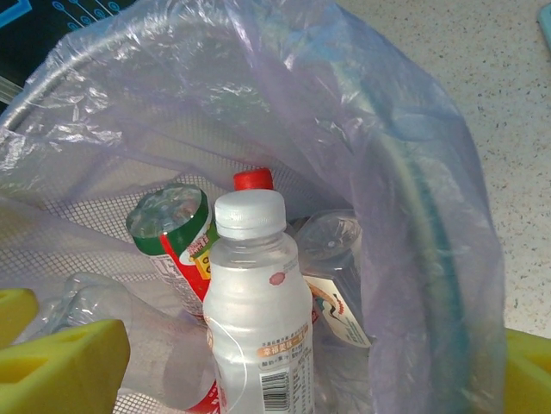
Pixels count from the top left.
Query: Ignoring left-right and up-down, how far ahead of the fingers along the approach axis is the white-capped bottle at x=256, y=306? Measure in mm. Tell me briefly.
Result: 68 millimetres from the fingertips.
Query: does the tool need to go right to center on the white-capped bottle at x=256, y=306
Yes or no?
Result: No
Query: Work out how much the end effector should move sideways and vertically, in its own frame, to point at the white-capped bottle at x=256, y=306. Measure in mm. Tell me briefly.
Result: You'd move 12 millimetres left and 51 millimetres down.
